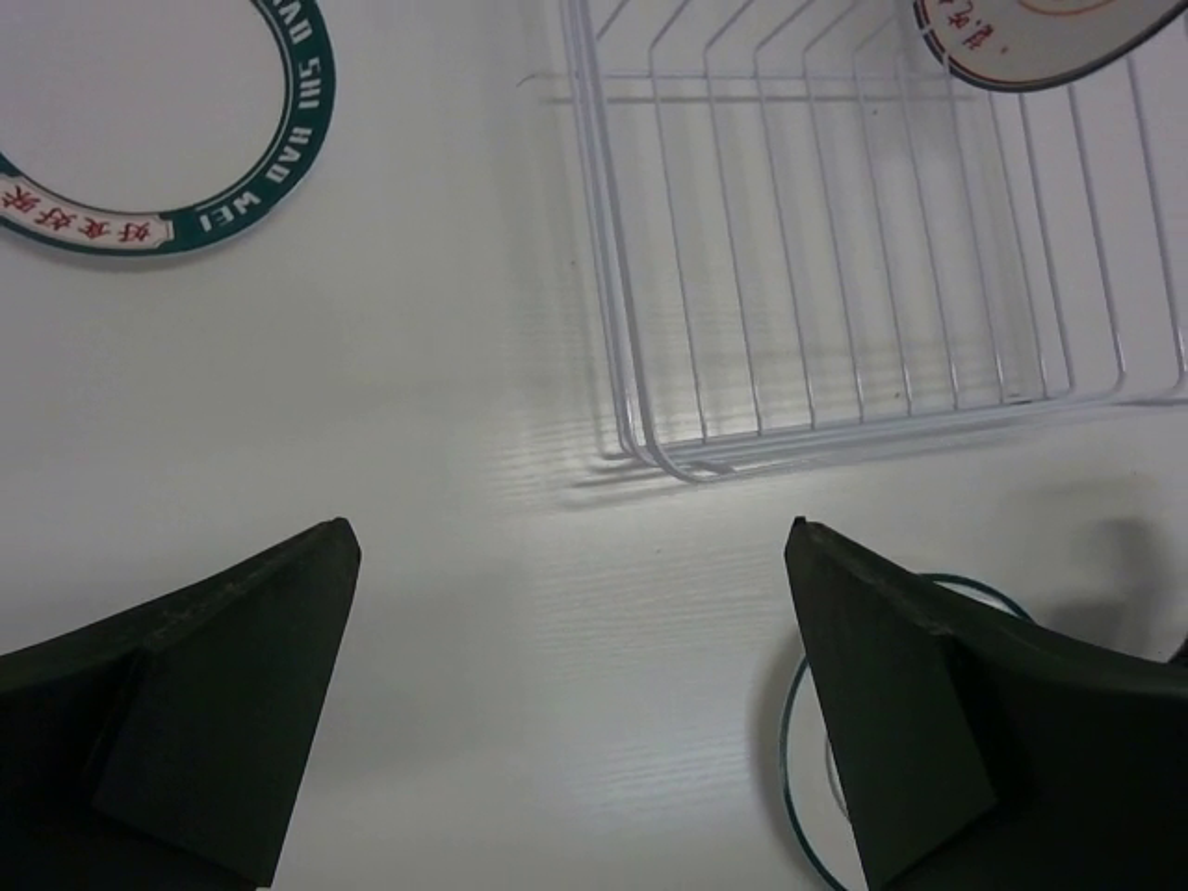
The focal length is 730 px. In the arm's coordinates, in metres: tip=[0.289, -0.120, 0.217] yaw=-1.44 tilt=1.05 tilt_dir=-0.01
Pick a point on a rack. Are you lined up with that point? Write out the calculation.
Rack: at (864, 255)
Spot straight below the gripper: (481, 552)
Gap right in the image ≈ 0.211 m
Gap up in the image ≈ 0.167 m
Image right, in the arm's axes = (cos(yaw), sin(yaw)) = (cos(-1.44), sin(-1.44)) = (0.130, -0.991)
Image up, in the arm's axes = (-sin(yaw), cos(yaw)) = (0.991, 0.130)
Move = gap right · image right + gap up · image up = 0.211 · (0.130, -0.991) + 0.167 · (0.991, 0.130) = (0.193, -0.187) m
Goal = tip + move = (0.289, -0.120) + (0.193, -0.187) = (0.482, -0.307) m
Length of the move = √(0.193² + (-0.187)²) = 0.269 m
Lined up (within 0.02 m)? 0.269 ≥ 0.02, so no
